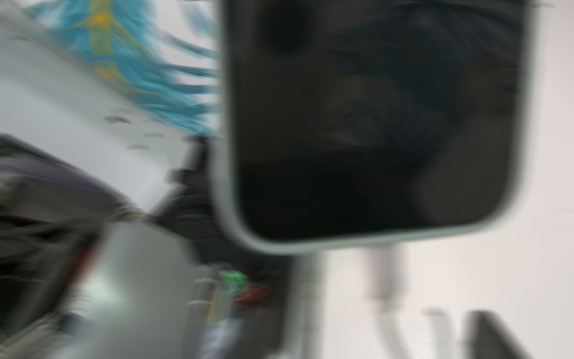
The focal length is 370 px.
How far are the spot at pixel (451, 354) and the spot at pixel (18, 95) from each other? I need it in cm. Approximately 34.7 cm
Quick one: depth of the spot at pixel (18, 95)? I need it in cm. Approximately 30.6 cm
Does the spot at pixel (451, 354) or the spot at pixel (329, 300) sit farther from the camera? The spot at pixel (329, 300)
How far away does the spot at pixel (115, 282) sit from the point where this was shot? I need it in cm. Approximately 74.0 cm
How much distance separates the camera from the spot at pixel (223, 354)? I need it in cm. Approximately 8.9 cm
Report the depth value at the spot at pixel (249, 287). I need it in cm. Approximately 44.3 cm
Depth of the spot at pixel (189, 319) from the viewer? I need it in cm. Approximately 51.8 cm
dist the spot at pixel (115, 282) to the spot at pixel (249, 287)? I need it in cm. Approximately 38.5 cm
